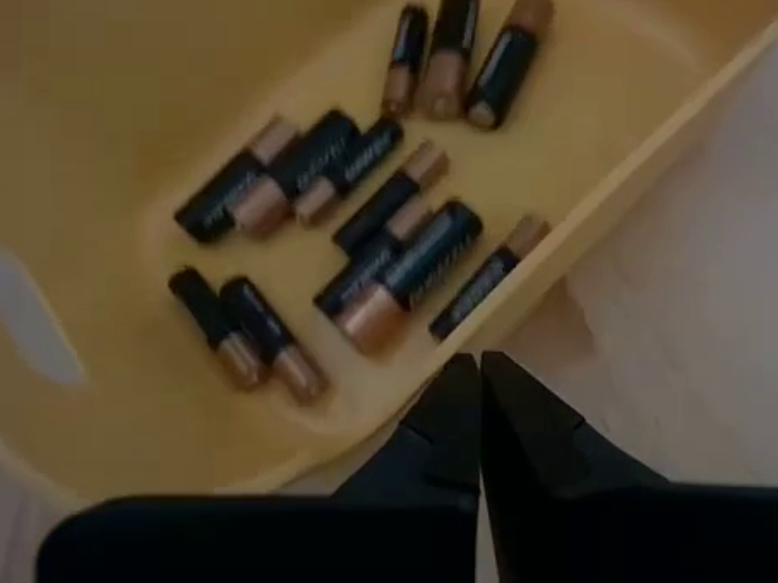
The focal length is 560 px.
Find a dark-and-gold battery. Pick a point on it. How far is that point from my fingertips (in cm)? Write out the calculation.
Where the fingertips would meet: pixel (464, 373), depth ≈ 10.9 cm
Dark-and-gold battery: pixel (506, 66), depth ≈ 17.4 cm
Ahead = object depth − fingertip depth = 17.4 − 10.9 = 6.5 cm
Right of the fingertips ≈ 1.9 cm
Down from the fingertips ≈ -8.5 cm
Straight-line distance = √(ahead² + right² + down²) = √(6.5² + 1.9² + (-8.5)²) = 10.9 cm
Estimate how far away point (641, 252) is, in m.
0.156
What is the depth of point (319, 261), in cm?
17.1
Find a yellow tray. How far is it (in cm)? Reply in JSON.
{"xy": [76, 83], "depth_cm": 15.7}
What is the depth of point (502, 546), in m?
0.083
